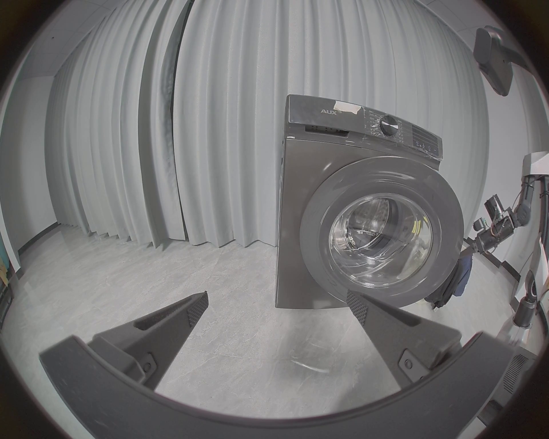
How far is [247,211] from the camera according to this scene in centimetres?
102.0

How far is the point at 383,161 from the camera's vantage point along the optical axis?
347mm

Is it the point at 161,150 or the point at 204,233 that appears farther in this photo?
the point at 204,233

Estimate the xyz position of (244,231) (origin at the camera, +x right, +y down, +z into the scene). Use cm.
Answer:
(-21.2, 9.1, 106.4)

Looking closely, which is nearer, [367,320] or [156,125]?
[367,320]

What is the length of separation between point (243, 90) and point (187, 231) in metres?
1.039

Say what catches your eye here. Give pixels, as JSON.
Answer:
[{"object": "machine", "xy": [367, 216]}]

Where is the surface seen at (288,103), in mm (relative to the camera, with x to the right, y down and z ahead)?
(36, -296, 322)

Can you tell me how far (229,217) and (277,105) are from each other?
31.77 inches

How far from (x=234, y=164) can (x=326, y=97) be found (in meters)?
0.730

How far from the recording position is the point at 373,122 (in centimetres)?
32.0

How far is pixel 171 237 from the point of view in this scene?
107.5 centimetres

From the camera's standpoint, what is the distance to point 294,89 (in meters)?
0.720

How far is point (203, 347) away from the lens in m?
0.448

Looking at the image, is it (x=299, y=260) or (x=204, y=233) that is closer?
(x=299, y=260)

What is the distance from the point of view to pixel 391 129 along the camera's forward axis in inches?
12.18

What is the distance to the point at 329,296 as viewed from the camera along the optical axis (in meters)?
0.592

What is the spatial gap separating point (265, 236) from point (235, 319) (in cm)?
62.2
